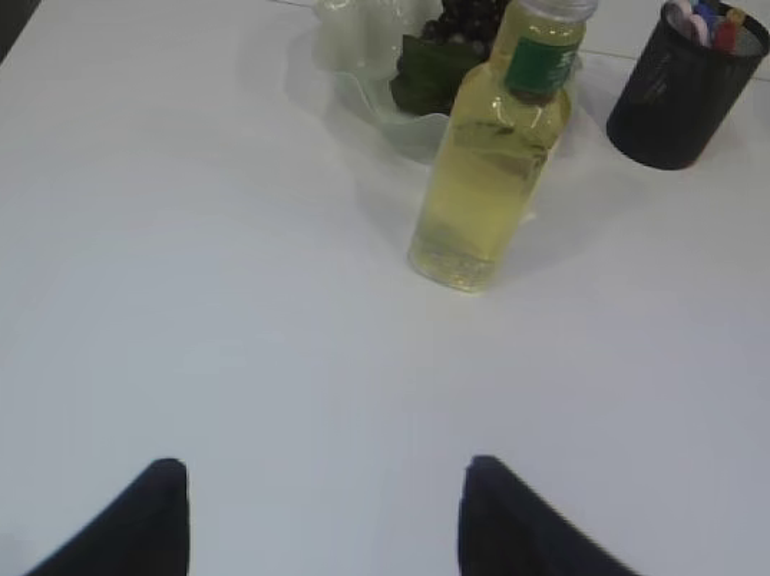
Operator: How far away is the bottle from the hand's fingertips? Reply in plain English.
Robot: I'd put it at 0.307 m.
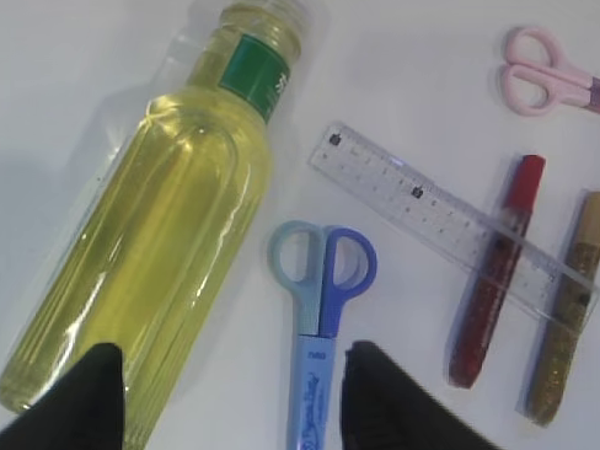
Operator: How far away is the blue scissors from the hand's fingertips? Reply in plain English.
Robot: I'd put it at 0.176 m.
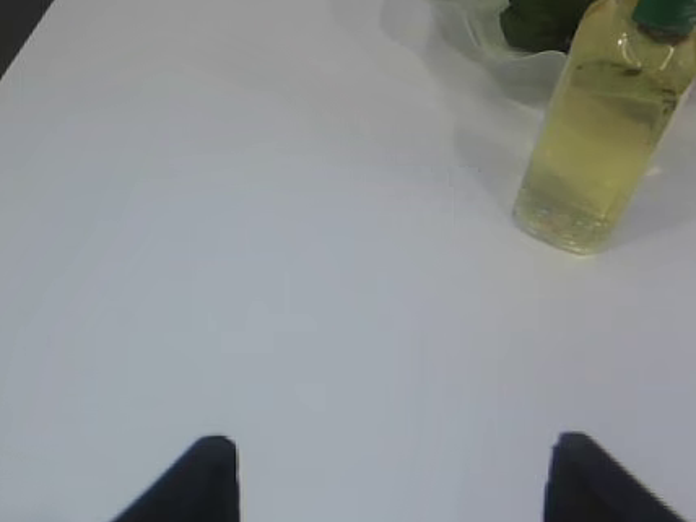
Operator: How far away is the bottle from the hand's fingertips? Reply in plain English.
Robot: I'd put it at 0.310 m.
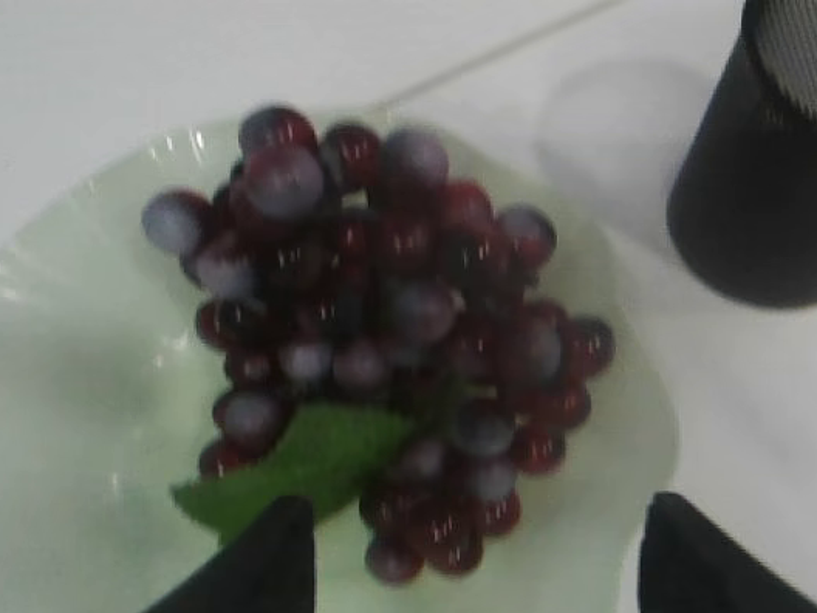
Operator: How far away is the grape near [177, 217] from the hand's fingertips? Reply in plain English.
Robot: I'd put it at 0.127 m.
